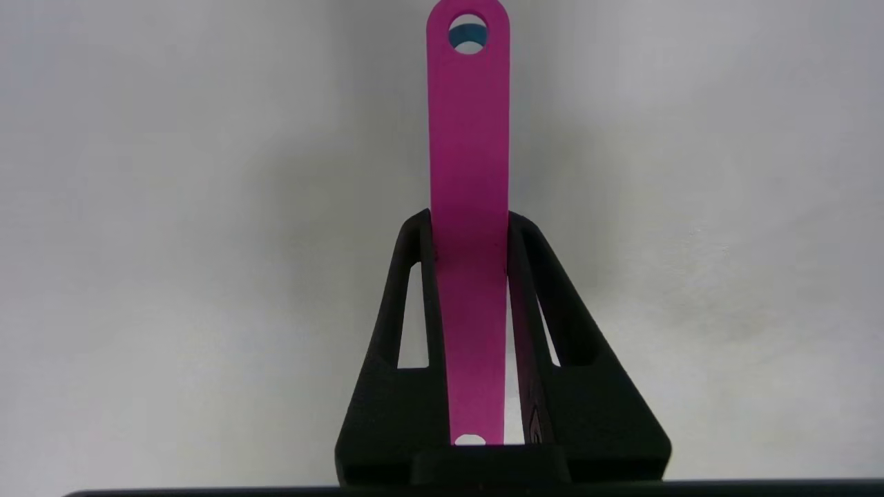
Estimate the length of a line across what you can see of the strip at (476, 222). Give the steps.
Actual span: about 1.9 cm
Opposite edges: (431, 222), (508, 222)
Span in the image = 508 - 431 = 77 px
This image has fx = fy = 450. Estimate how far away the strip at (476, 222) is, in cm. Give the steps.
Distance from the camera = focal length * actual span / span in the image = 450 * 1.9 / 77 = 11.1 cm
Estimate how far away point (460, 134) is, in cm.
10.6
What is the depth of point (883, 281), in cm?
14.9
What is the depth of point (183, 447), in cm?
16.3
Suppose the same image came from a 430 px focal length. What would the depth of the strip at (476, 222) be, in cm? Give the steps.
Distance from the camera = focal length * actual span / span in the image = 430 * 1.9 / 77 = 10.6 cm
